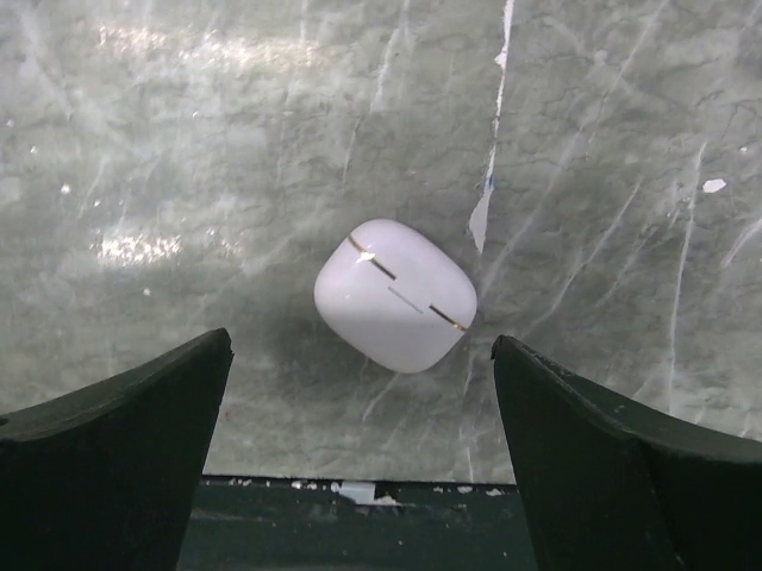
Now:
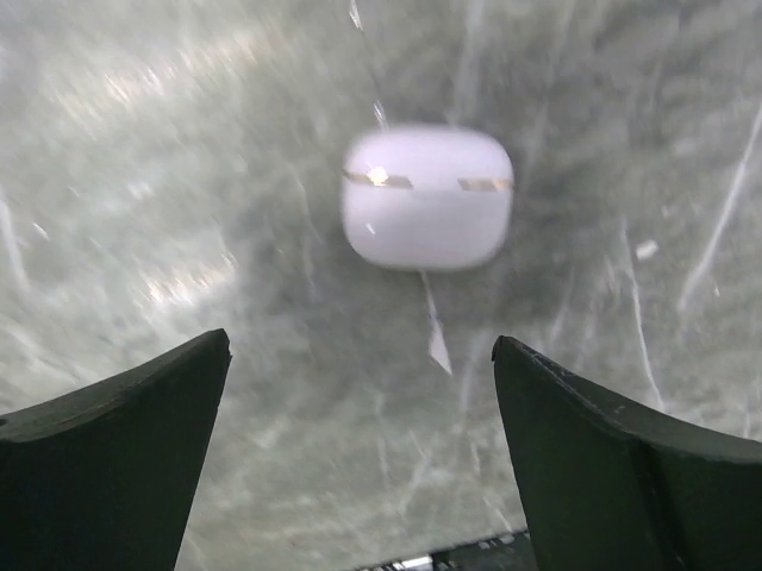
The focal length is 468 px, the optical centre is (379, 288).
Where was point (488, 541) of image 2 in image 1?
[443, 487]
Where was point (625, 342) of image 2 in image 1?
[662, 284]
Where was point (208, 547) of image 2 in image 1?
hidden
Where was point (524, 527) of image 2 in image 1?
[489, 481]
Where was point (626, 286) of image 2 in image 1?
[683, 219]
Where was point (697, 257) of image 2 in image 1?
[756, 213]
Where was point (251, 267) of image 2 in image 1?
[325, 44]
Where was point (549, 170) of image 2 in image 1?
[654, 59]
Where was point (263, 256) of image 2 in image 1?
[343, 37]
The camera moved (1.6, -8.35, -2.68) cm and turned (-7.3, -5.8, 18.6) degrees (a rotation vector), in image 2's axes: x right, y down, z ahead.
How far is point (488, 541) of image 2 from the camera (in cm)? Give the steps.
In image 1: (443, 487)
Lens distortion: small
With the camera's turn undone = (443, 487) rotated by (7.3, 5.8, -18.6) degrees = (538, 388)
Parallax in y = 388 - 541 = -153 px
Pixels from centre = 388 - 288 = 100 px
Depth = (focal length × move down - pixels from centre × move ahead) / parallax = (468 × (-8.35) - 100 × (-2.68)) / (-153) = (-3907.8 - (-268)) / (-153) = -3639.8 / (-153) = 23.8 cm
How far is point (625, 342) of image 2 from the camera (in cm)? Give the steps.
In image 1: (662, 284)
Lens distortion: small
With the camera's turn undone = (662, 284) rotated by (7.3, 5.8, -18.6) degrees = (710, 115)
Parallax in y = 115 - 342 = -227 px
Pixels from centre = 115 - 288 = -173 px
Depth = (focal length × move down - pixels from centre × move ahead) / parallax = (468 × (-8.35) - (-173) × (-2.68)) / (-227) = (-3907.8 - 463.64) / (-227) = -4371.44 / (-227) = 19.3 cm
